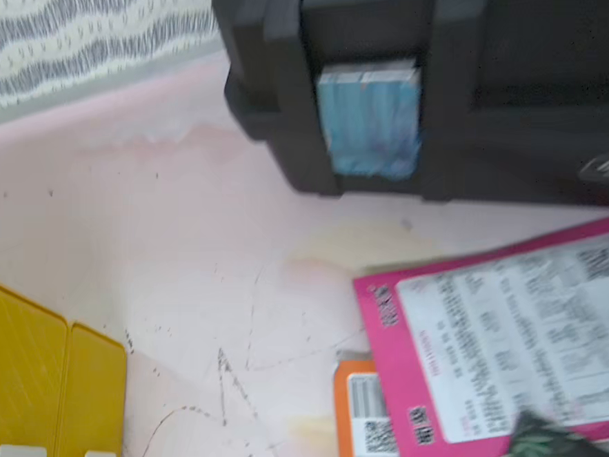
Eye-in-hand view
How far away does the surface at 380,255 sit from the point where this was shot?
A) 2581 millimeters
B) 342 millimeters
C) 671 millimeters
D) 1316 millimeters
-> B
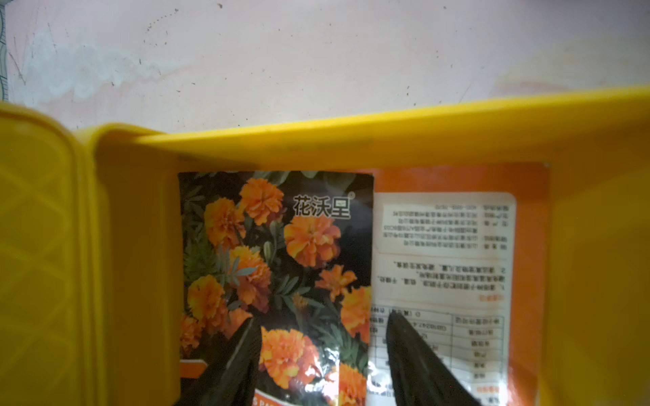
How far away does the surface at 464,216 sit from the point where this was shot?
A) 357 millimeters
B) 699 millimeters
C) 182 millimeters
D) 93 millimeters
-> D
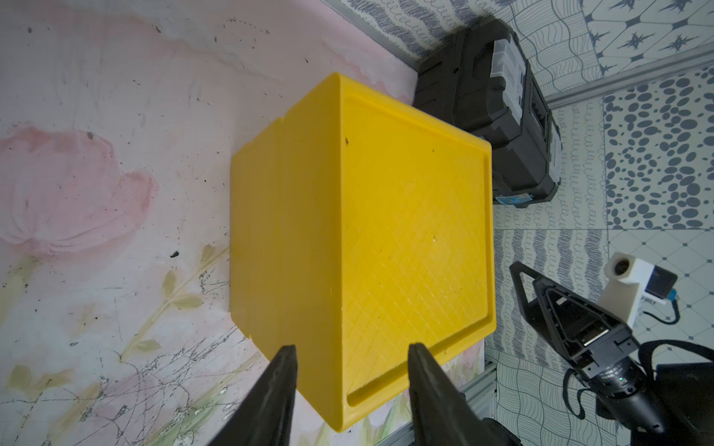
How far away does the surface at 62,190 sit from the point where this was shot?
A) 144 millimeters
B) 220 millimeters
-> B
